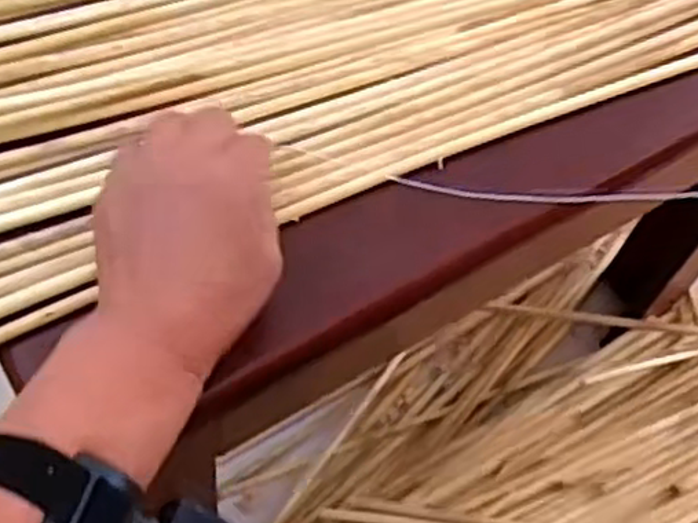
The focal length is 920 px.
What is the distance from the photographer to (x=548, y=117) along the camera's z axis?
53.6 cm

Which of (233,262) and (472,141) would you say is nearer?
(233,262)

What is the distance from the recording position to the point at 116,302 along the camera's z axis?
0.366 m

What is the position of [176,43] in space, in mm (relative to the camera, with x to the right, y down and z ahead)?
(-101, -128, 529)

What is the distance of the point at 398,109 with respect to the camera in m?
0.518

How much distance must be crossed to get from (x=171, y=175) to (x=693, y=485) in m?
0.655

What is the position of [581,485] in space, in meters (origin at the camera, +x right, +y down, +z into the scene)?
(0.205, 0.199, 0.853)

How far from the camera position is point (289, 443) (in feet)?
2.927

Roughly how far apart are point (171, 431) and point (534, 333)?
0.638m

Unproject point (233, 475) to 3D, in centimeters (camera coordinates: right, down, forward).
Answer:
(-11.2, 20.4, 88.2)

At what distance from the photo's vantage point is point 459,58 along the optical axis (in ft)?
1.775

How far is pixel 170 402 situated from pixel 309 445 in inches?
21.25

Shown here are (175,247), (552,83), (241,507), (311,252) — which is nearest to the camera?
(175,247)

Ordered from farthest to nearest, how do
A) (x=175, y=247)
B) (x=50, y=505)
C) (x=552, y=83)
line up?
(x=552, y=83) > (x=175, y=247) > (x=50, y=505)

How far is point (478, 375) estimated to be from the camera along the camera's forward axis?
936 mm

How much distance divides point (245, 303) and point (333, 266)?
11.7 cm

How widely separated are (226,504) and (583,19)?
53.5 centimetres

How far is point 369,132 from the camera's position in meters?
0.507

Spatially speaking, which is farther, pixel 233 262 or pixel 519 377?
pixel 519 377

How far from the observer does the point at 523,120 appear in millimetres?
532

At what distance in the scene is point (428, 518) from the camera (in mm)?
797

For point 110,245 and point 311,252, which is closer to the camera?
point 110,245

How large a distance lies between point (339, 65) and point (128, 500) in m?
0.286
